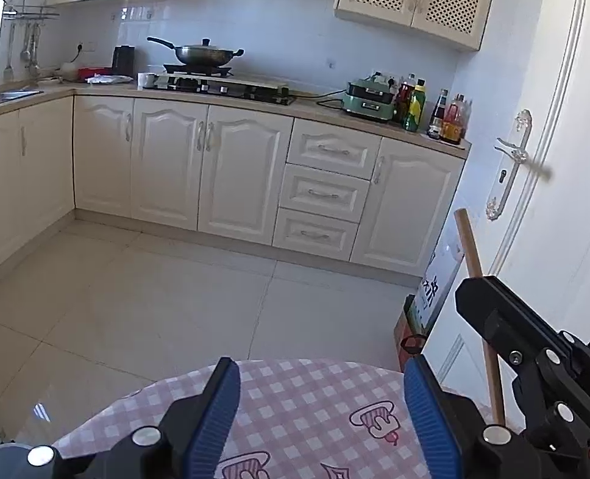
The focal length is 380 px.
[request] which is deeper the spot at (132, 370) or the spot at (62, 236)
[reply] spot at (62, 236)
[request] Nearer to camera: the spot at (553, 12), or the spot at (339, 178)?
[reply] spot at (553, 12)
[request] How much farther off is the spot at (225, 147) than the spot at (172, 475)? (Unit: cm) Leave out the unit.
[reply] 165.2
